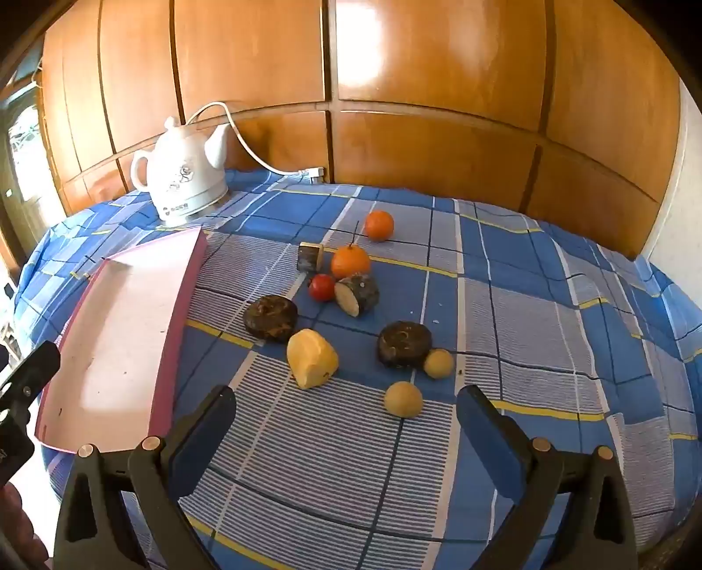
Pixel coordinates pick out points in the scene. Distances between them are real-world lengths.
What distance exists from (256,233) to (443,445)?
32.9 centimetres

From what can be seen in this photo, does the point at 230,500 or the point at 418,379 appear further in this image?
the point at 418,379

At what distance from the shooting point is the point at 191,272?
264mm

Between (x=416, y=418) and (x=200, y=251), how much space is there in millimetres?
303

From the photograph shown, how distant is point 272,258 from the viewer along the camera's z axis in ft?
1.012

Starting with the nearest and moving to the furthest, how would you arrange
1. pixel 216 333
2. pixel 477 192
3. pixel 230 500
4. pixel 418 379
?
pixel 230 500 → pixel 418 379 → pixel 216 333 → pixel 477 192

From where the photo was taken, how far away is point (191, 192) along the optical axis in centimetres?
36.8

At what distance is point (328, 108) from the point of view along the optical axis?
0.394 metres

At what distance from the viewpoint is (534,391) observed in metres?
0.182

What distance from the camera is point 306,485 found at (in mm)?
143

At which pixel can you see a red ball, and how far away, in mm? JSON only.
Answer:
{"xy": [321, 287], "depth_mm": 249}

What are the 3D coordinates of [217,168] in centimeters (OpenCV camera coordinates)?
(-22.2, -24.0, 38.7)

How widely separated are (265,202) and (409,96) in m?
0.304

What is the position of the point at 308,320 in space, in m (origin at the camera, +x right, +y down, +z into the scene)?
(-0.034, 0.013, 0.244)

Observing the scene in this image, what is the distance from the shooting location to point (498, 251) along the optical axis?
32.2 cm

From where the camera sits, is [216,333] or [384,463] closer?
[384,463]

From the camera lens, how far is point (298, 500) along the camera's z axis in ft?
0.442

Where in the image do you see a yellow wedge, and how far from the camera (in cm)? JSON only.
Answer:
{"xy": [311, 359], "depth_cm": 18.3}

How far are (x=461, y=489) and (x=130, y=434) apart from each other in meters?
0.253
